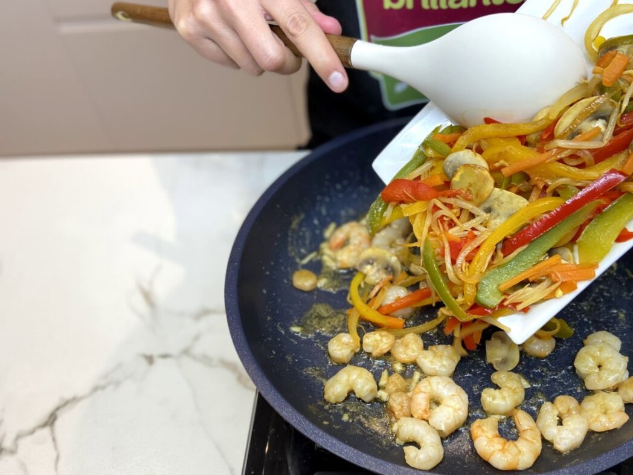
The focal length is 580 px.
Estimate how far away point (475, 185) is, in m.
0.293
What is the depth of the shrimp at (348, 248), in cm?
37.7
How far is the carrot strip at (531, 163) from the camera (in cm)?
29.3
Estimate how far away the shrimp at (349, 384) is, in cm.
29.5
